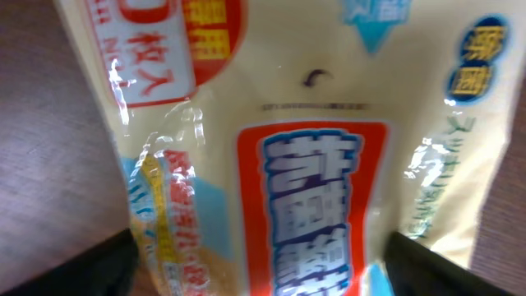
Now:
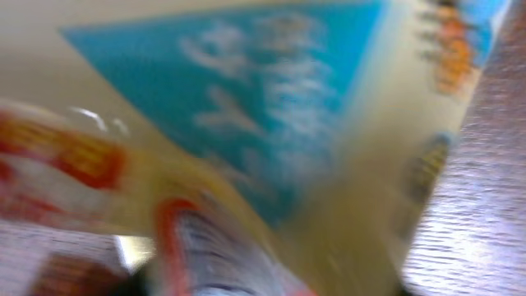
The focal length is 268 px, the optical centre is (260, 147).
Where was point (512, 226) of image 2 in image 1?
out of view
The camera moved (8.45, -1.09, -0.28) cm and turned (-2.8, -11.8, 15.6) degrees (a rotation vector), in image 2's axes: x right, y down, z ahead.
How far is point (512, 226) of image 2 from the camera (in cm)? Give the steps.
Same point in image 1: out of view, so can't triangulate
Depth by eye: about 8.4 cm
